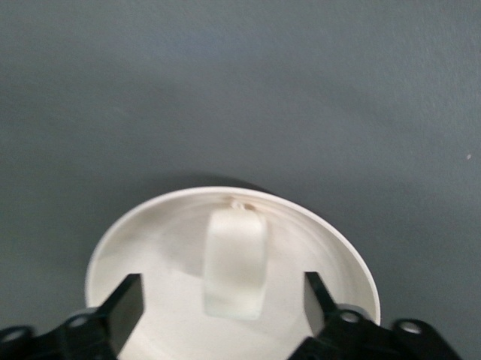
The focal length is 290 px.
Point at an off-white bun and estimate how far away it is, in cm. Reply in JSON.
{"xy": [235, 263], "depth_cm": 18.1}
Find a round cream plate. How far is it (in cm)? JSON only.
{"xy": [150, 233], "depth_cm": 20.3}
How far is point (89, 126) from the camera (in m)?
0.191
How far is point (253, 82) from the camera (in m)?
0.171
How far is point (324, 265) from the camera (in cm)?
20.2
